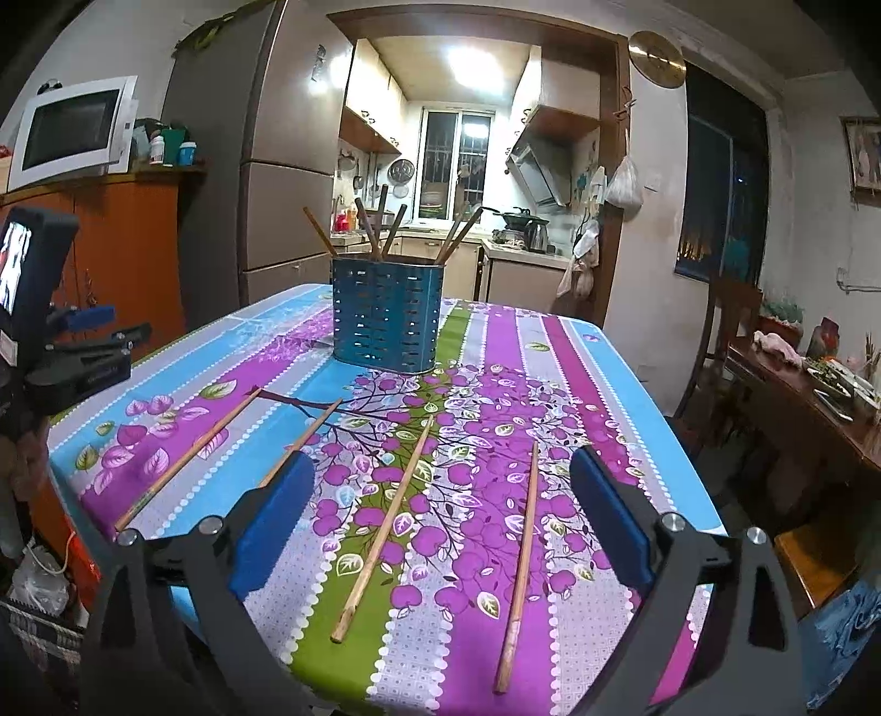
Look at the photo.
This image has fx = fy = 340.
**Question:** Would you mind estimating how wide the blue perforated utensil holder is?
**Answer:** That'd be about 139 mm.

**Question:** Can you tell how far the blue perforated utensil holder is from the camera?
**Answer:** That's 401 mm.

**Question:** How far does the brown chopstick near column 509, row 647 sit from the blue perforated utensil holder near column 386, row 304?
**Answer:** Roughly 366 mm in a straight line.

